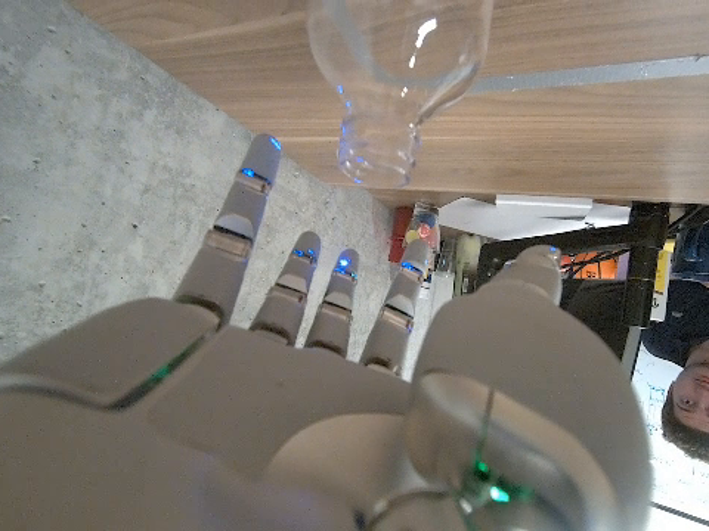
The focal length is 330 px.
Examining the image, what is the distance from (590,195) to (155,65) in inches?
21.75

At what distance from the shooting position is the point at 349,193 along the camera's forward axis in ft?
2.262

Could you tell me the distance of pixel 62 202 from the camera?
312 millimetres

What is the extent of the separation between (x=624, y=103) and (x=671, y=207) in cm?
33.6

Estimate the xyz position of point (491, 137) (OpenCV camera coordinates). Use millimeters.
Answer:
(151, -129, 347)

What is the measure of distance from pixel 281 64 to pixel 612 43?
26.1cm

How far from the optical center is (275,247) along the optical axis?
0.526 metres

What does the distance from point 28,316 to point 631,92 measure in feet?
1.678

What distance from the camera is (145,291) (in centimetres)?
37.1

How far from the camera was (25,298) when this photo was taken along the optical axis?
0.297 meters

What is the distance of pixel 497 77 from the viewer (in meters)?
0.256

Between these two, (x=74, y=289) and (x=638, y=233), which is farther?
(x=638, y=233)

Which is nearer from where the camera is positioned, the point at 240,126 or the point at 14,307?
the point at 14,307

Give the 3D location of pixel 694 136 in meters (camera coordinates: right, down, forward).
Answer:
(0.302, -0.106, 0.263)

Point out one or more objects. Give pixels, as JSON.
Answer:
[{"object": "clear bottle", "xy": [393, 67]}]

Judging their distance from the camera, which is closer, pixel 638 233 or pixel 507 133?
pixel 507 133

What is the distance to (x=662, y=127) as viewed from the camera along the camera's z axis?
264 millimetres

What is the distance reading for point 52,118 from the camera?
30.3 cm
